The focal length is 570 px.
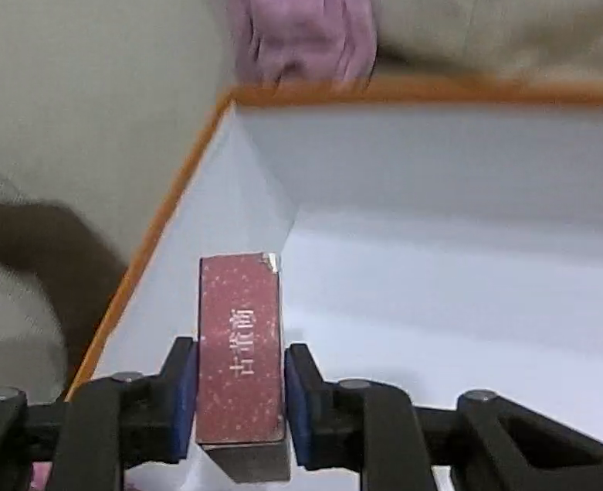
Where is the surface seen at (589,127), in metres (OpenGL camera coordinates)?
(0.130, 0.050, -0.232)

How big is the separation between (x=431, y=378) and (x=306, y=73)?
25.4cm

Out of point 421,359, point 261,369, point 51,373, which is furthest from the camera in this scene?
point 51,373

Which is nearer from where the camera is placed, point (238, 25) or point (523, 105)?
point (523, 105)

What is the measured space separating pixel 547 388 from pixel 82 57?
375 millimetres

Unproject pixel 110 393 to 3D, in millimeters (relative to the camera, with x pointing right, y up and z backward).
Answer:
(-30, -24, -86)

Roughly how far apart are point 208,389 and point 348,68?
14.16 inches

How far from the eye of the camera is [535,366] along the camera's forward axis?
268 millimetres

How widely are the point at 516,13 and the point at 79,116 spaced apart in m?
0.316

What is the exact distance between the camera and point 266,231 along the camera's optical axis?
36.1 cm

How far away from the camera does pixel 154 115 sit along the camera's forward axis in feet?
1.419

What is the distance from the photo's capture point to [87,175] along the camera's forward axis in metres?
0.397

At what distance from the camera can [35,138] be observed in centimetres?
37.1

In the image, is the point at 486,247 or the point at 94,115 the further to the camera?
the point at 94,115

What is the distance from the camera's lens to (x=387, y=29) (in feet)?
1.355

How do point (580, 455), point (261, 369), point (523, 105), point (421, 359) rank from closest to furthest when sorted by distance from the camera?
1. point (580, 455)
2. point (261, 369)
3. point (523, 105)
4. point (421, 359)

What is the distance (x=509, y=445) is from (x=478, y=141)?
0.729 feet

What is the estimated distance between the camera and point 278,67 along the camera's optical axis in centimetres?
43.9

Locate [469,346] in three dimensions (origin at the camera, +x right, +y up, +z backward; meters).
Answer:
(0.087, -0.053, -0.289)

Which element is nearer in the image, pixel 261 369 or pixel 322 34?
pixel 261 369

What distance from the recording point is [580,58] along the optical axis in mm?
337

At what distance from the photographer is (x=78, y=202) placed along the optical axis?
39.3cm

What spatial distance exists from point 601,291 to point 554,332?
0.111 feet
